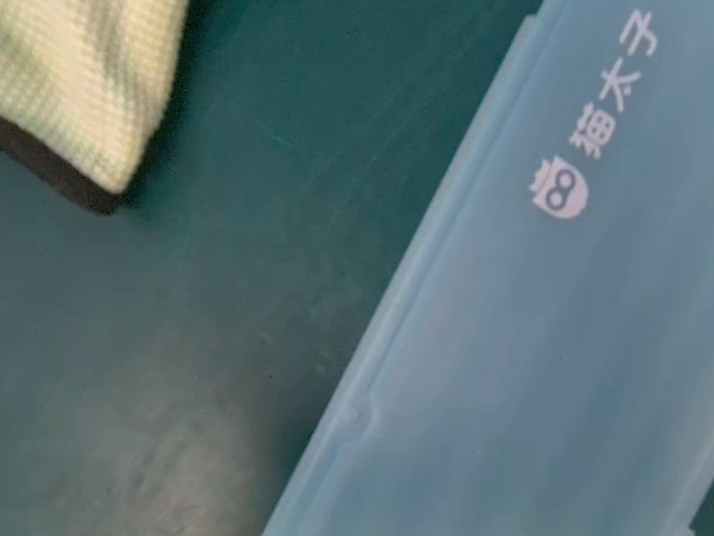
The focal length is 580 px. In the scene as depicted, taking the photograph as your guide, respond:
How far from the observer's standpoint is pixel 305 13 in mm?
130

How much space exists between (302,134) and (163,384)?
56 millimetres

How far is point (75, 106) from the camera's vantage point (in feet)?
0.400

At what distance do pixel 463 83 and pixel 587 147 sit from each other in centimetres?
2.9

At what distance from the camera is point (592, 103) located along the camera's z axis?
0.116 meters

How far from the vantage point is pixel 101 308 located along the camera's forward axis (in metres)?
0.131

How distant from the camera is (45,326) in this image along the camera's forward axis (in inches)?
5.19

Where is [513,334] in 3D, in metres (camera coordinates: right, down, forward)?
(0.033, 0.013, 0.116)

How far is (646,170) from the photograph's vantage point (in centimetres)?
11.4

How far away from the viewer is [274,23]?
0.428 ft

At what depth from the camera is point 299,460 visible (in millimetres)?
124

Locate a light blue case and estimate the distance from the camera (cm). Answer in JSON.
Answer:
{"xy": [549, 354], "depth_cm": 11.5}

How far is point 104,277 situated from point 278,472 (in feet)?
0.167

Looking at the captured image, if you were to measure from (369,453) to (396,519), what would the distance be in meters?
0.014

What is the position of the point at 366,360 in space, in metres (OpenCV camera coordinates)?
(0.003, 0.018, 0.120)
